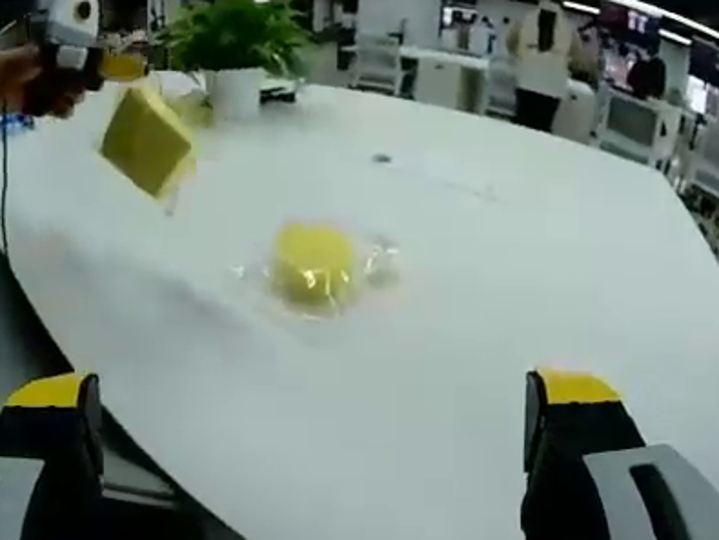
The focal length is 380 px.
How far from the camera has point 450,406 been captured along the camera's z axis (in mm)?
279

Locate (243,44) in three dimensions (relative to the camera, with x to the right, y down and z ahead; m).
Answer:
(-0.258, -0.511, 0.739)

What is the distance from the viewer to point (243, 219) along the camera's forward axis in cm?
47.7

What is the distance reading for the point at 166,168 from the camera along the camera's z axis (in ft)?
0.910

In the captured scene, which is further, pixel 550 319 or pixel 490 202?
pixel 490 202

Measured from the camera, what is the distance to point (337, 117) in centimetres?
91.8

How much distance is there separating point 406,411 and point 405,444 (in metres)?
0.029

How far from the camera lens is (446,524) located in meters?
0.201

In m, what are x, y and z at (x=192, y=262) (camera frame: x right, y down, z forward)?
(-0.181, -0.004, 0.392)

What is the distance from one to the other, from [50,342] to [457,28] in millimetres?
5906

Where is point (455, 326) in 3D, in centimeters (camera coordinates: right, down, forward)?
(9.0, 5.4, 35.1)

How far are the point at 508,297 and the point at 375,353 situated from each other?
16.6cm

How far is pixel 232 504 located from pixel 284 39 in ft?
3.033

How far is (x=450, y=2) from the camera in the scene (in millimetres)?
4944

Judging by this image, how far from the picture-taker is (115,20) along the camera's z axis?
3.956 metres

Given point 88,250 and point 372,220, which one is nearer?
point 88,250

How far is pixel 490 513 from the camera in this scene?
0.205 m

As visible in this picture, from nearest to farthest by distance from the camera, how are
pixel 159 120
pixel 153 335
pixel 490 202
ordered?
1. pixel 159 120
2. pixel 153 335
3. pixel 490 202

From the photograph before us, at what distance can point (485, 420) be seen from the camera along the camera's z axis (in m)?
0.268

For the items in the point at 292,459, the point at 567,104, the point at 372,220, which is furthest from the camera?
the point at 567,104

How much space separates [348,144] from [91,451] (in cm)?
74.1

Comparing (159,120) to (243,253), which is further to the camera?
(243,253)

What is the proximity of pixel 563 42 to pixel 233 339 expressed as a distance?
278.6cm
